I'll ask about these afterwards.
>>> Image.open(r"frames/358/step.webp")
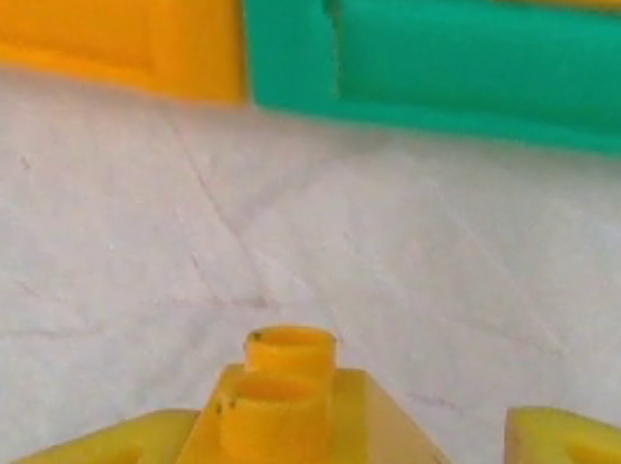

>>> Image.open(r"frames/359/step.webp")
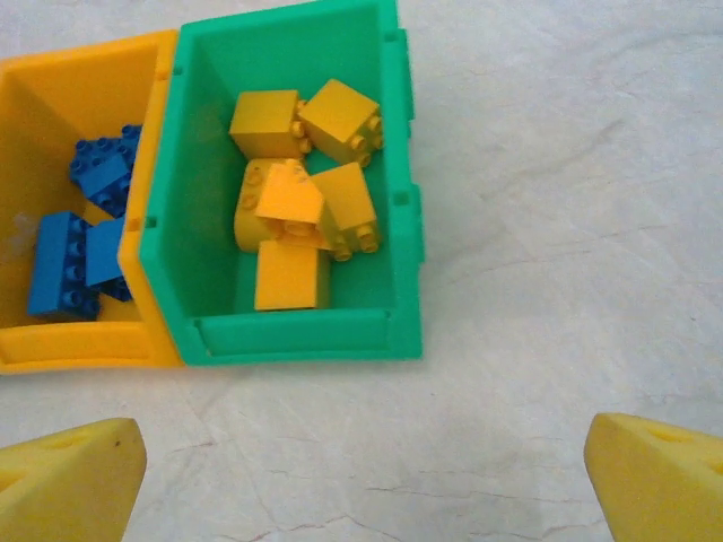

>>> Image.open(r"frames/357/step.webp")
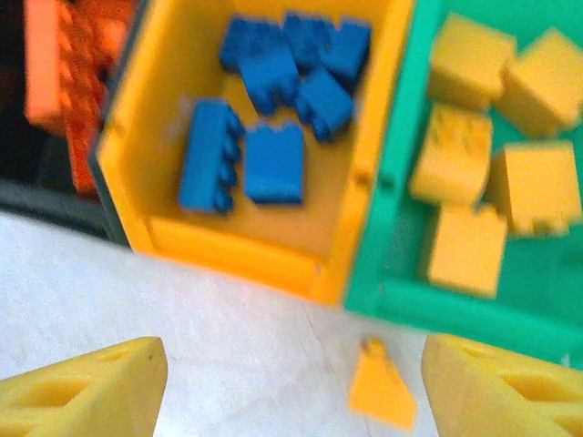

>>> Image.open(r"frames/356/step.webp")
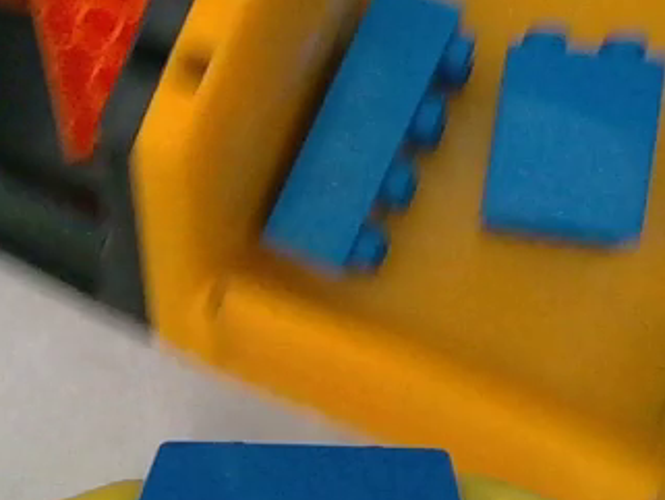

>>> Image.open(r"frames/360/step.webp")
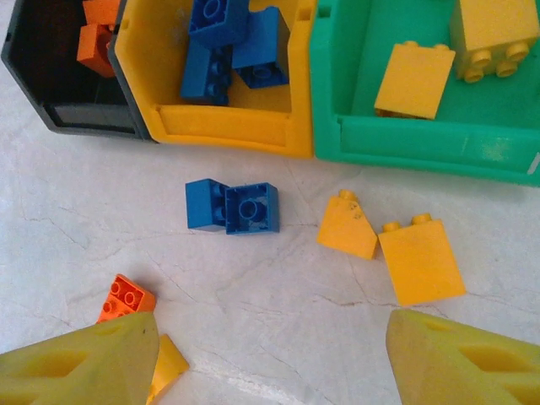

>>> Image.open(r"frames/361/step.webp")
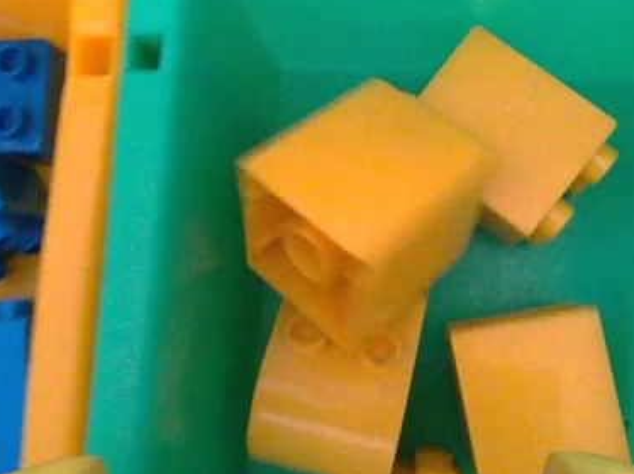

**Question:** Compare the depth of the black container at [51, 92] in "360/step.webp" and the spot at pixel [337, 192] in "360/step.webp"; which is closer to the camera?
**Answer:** the spot at pixel [337, 192] in "360/step.webp"

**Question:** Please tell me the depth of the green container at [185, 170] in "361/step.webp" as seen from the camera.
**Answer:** 118mm

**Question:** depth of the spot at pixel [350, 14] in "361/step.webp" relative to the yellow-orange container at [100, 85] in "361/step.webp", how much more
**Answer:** 32mm

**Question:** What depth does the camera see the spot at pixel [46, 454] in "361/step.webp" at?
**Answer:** 110mm

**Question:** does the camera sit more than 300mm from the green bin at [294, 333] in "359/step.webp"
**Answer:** no

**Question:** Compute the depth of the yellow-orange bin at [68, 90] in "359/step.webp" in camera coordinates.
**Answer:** 273mm

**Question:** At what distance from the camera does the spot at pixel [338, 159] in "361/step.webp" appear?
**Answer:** 118mm

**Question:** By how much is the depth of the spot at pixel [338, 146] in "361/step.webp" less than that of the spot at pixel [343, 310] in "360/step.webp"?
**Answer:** 88mm

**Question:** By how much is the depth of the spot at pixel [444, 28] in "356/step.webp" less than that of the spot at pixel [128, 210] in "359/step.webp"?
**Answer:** 32mm

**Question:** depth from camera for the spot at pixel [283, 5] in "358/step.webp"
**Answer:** 142mm

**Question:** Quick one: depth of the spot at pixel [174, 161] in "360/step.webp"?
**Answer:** 273mm

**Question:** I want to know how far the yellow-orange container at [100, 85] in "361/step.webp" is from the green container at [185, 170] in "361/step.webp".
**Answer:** 20mm

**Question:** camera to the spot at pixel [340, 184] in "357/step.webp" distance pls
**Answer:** 220mm

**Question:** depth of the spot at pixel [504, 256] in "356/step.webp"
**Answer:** 201mm

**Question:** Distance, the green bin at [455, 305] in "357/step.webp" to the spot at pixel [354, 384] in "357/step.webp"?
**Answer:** 63mm

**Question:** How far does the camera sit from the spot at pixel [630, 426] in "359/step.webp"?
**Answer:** 81mm

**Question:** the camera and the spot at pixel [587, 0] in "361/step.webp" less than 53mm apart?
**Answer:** no

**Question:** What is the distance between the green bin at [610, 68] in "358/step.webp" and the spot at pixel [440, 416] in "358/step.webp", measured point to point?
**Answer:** 82mm

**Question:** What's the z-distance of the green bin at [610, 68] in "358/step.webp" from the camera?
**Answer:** 142mm

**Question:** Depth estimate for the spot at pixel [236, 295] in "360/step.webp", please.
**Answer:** 235mm

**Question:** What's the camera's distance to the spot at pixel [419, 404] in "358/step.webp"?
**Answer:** 191mm

